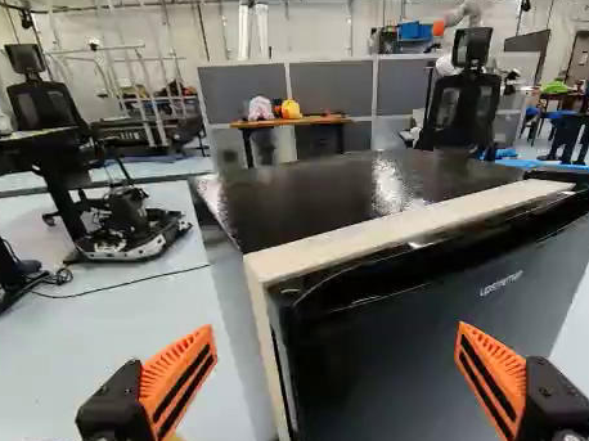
- For this photo, is point (324, 68) or point (202, 37) closer to the camera?
- It looks like point (324, 68) is nearer.
- So how far away from us is point (157, 220) in this picture? No need to be exact.
- Somewhere near 8 ft.
- Need depth of point (23, 90) from the camera. No need to be exact.
- That's 7 ft.
- Do you think point (3, 122) or point (574, 333) is closer to the camera?
- That's point (574, 333).
- Tell me the distance from the viewpoint to point (39, 73). No need to be exact.
- About 7 ft.
- Tell me how far it is between point (202, 37) and point (23, 90). No need to be exact.
- I get 15 ft.
- How far apart are point (157, 220) and point (3, 122) in real space, point to point? No need to be exact.
- I get 3 ft.
